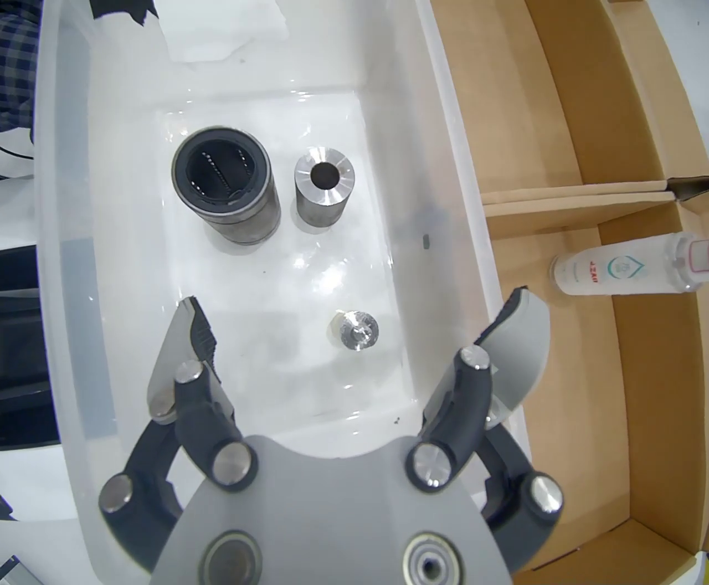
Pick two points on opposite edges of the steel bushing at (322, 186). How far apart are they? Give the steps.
Real span ≈ 3.6 cm
Edges: (296, 189), (354, 184)
Span in the image = √((354 - 296)² + (189 - 184)²) = 58 px
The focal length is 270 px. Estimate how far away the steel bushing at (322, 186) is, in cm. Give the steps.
Depth = focal length × real span / span in the image = 270 × 3.6 / 58 = 16.8 cm
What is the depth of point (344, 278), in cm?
21.4
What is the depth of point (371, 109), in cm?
21.5
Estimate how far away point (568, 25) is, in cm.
22.8
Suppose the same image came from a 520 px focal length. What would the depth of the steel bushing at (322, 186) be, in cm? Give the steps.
Depth = focal length × real span / span in the image = 520 × 3.6 / 58 = 32.3 cm
